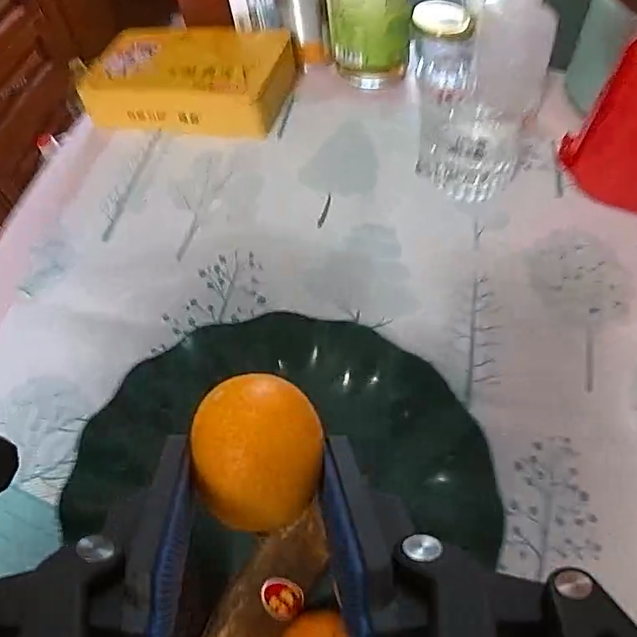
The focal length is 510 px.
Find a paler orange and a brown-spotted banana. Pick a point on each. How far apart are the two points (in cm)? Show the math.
Paler orange: at (256, 451), depth ≈ 10.6 cm
Brown-spotted banana: at (254, 611), depth ≈ 21.3 cm
Difference across the image ≈ 11.0 cm
Depth difference = 21.3 − 10.6 = 10.7 cm
Distance = √(difference across the image² + depth difference²) = √(11.0² + 10.7²) = 15.3 cm
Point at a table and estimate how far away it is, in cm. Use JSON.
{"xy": [631, 327], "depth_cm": 28.1}
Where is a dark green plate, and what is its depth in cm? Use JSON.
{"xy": [429, 411], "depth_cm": 26.5}
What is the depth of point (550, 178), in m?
0.35
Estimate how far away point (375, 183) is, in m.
0.37
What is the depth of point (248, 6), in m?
0.44
